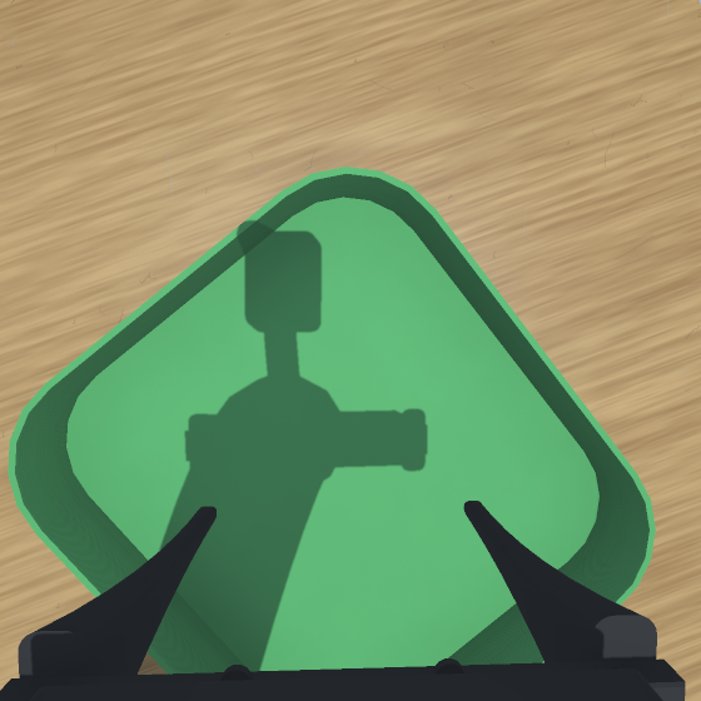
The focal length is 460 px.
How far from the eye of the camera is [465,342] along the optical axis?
0.232 meters

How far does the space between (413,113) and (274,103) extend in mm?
67

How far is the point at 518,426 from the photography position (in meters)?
0.237

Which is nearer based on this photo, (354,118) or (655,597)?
(354,118)

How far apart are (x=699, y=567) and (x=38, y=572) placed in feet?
1.136

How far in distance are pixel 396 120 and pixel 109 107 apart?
0.135 meters

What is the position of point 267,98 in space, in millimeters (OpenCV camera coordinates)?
(-40, -120, 220)

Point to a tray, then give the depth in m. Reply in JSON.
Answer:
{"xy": [329, 446], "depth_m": 0.232}

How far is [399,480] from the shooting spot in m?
0.235

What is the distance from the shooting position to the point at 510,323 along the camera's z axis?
0.654 ft

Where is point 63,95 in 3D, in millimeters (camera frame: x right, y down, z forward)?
(-133, -118, 215)

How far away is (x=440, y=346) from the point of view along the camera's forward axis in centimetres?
23.1

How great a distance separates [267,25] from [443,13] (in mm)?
84

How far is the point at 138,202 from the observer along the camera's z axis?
22.1 cm

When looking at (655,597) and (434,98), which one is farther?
(655,597)

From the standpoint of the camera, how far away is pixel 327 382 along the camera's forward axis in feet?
0.753

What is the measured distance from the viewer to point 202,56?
21.7 centimetres
